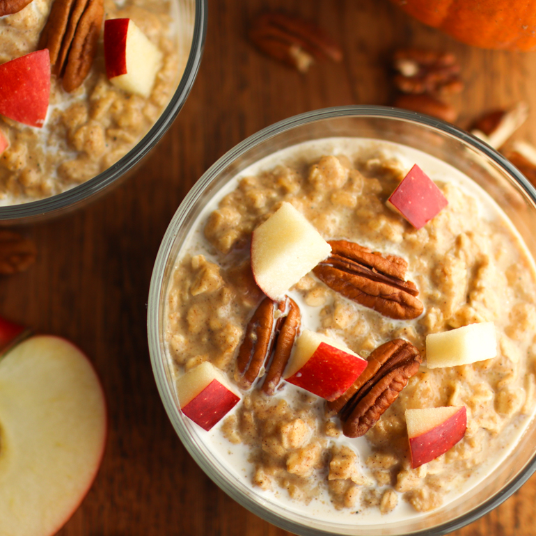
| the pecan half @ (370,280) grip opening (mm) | 15 |
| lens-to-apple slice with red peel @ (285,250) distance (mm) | 206 |
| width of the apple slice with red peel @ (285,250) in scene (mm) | 19 |
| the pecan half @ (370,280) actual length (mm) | 30 |
